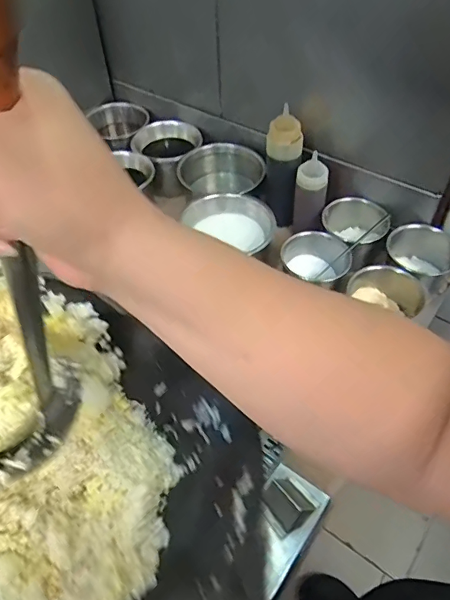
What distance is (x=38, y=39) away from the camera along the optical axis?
1094 millimetres

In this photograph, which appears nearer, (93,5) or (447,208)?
(447,208)

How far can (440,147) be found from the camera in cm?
86.4

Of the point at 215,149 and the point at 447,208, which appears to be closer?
the point at 447,208

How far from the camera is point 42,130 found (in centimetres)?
20.2

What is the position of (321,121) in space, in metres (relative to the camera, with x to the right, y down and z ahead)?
(0.192, -0.356, 0.938)

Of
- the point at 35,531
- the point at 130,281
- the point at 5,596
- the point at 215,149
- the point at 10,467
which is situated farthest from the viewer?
the point at 215,149

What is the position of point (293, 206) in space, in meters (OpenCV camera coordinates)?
(0.133, -0.183, 0.919)

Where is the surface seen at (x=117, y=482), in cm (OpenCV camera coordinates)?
(-13.0, 22.0, 56.9)

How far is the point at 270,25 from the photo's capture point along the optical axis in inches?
33.08

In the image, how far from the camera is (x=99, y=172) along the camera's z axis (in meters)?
0.221

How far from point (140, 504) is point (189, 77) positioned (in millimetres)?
847

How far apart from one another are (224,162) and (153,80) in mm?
281

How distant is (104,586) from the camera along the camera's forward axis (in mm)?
491

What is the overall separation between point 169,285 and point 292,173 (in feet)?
2.203

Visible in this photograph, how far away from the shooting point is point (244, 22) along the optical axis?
2.803 feet

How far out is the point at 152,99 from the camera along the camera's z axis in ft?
3.600

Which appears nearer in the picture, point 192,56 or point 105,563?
point 105,563

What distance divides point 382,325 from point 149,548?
0.388 meters

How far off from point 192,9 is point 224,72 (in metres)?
0.125

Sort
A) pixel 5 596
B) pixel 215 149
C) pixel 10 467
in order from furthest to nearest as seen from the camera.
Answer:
pixel 215 149 → pixel 5 596 → pixel 10 467

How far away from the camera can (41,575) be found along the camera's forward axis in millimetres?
500

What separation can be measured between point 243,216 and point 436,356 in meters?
0.613
